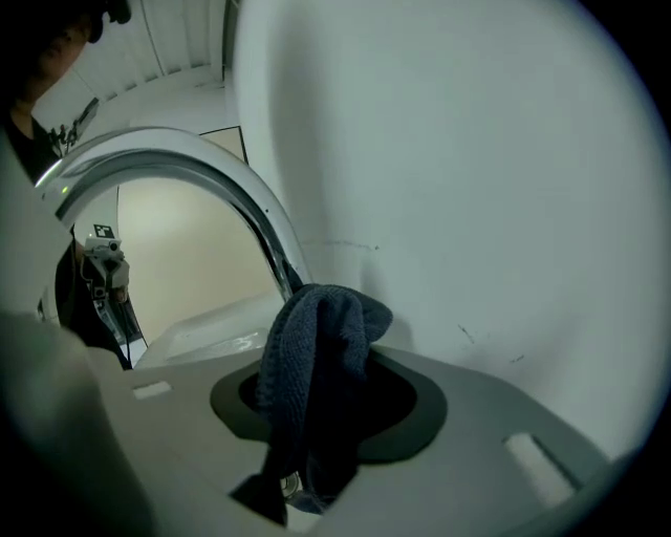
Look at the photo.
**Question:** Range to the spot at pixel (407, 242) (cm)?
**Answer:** Maybe 9.4 centimetres.

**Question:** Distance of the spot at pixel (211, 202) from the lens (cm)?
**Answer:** Depth: 75.2 centimetres.

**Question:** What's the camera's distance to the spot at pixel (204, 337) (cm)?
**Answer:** Somewhere near 36.0 centimetres.

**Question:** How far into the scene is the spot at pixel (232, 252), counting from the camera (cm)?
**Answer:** Approximately 80.0 centimetres.

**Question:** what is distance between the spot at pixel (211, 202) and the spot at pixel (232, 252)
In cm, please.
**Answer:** Approximately 32.7 centimetres.

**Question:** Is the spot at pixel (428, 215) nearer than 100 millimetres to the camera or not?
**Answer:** yes

